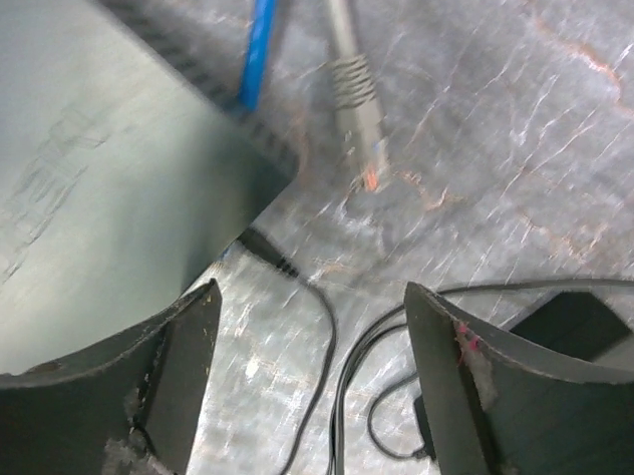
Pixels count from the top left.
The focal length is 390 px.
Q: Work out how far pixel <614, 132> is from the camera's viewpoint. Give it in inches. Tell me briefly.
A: Pixel <614, 132> is at a depth of 5.7 in.
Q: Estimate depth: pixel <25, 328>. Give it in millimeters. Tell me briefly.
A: Measured from the camera, pixel <25, 328> is 132 mm away.
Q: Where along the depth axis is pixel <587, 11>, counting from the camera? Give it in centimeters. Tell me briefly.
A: From the lens, pixel <587, 11> is about 12.5 cm away.
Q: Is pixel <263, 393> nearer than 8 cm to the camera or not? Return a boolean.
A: False
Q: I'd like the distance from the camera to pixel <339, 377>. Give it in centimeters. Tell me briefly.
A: The distance from the camera to pixel <339, 377> is 20.1 cm.
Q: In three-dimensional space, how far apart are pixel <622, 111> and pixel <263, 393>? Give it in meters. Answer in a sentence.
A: The real-world distance between pixel <622, 111> and pixel <263, 393> is approximately 0.198 m.
